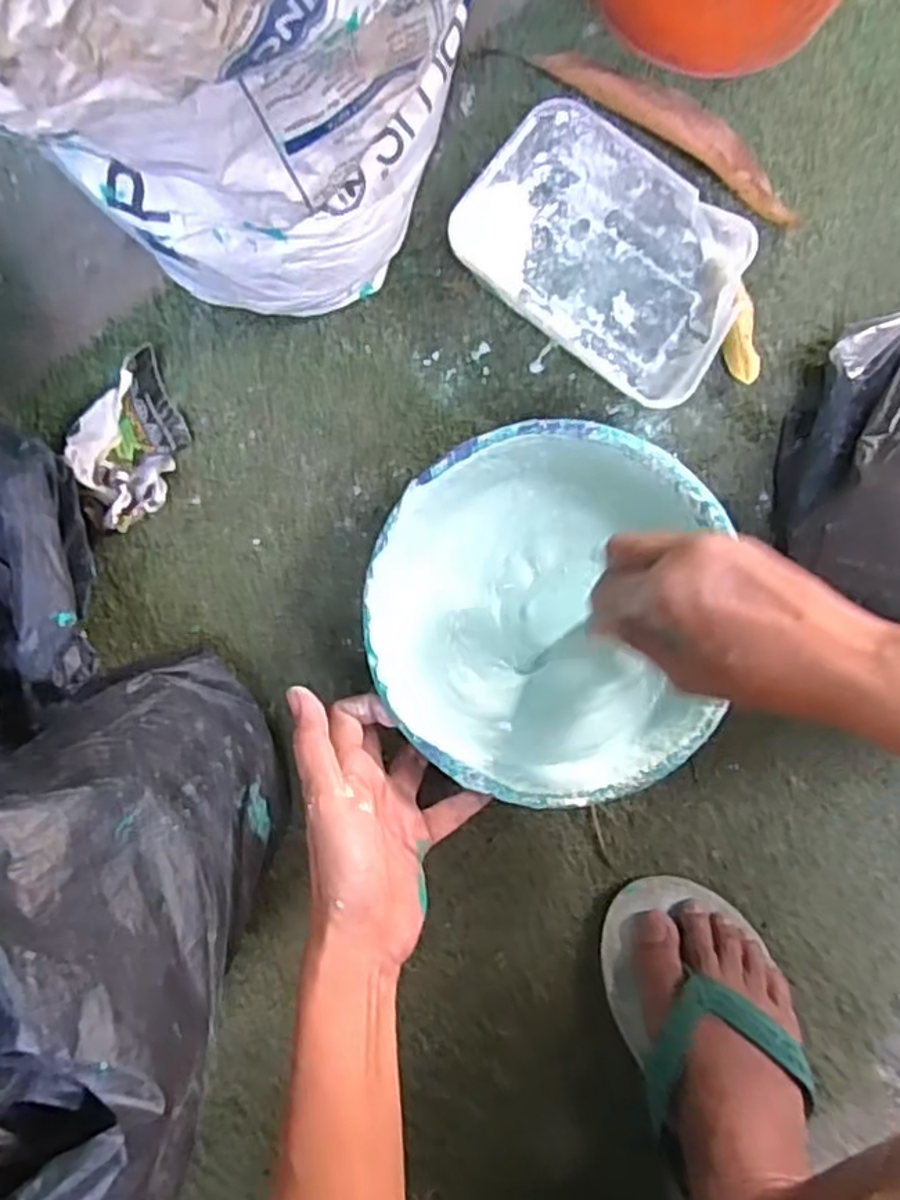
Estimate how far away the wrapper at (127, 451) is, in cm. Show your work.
Endpoints: (148, 344), (107, 533)
Actual span ≈ 10.9 cm
Span in the image = √((148 − 107)² + (533 − 344)²) = 193 px
Focal length ≈ 810 px
Depth = focal length × actual span ÷ span in the image = 810 × 10.9 ÷ 193 = 45.7 cm
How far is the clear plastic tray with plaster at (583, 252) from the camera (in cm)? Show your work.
Endpoints: (474, 180), (719, 355)
Actual span ≈ 17.9 cm
Span in the image = √((719 − 474)² + (355 − 180)²) = 301 px
Depth = focal length × actual span ÷ span in the image = 810 × 17.9 ÷ 301 = 48.2 cm
